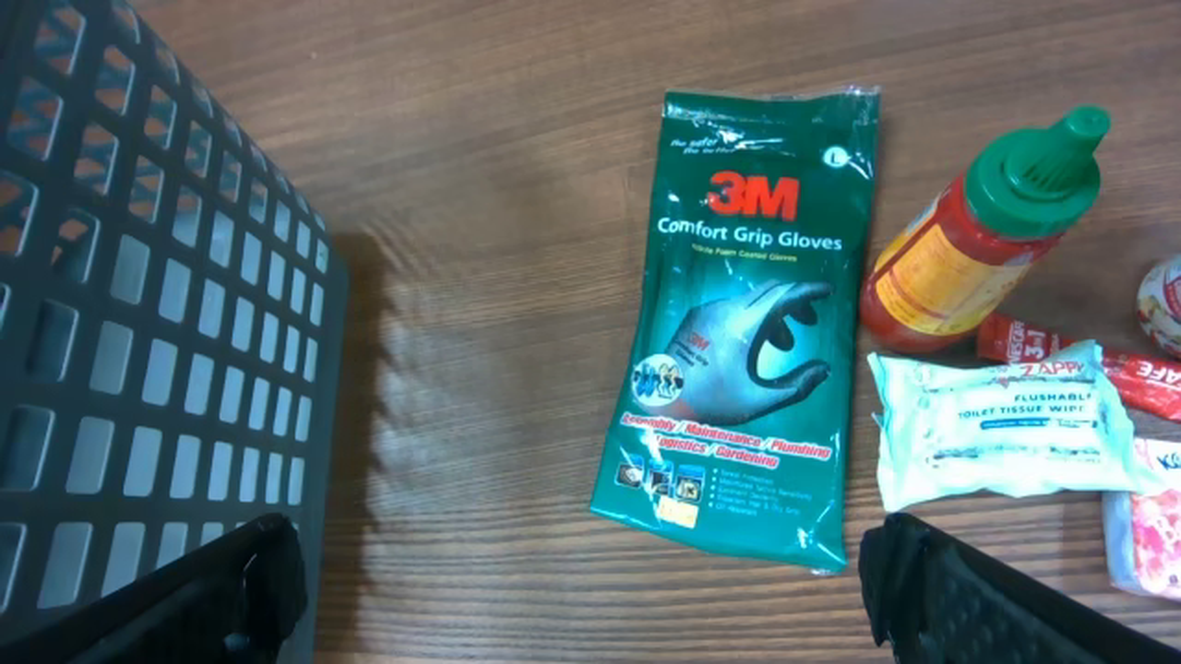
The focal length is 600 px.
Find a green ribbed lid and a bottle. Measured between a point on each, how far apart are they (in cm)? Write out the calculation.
Green ribbed lid: pixel (1030, 185), depth ≈ 21.2 cm
Bottle: pixel (949, 268), depth ≈ 26.0 cm
Gap in the image plane ≈ 2.5 cm
Depth gap = 26.0 − 21.2 = 4.8 cm
Distance = √(gap in the image plane² + depth gap²) = √(2.5² + 4.8²) = 5.4 cm
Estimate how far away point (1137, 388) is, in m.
0.313
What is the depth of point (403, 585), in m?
0.363
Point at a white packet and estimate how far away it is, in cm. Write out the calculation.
Pixel: (1015, 430)
Opposite edges: (1013, 366), (1021, 494)
Apparent span = √((1021 − 1013)² + (494 − 366)²) = 128 px
True span ≈ 6.5 cm
Distance from the camera = focal length × true span / apparent span = 600 × 6.5 / 128 = 30.5 cm
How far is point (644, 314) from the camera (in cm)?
36.9
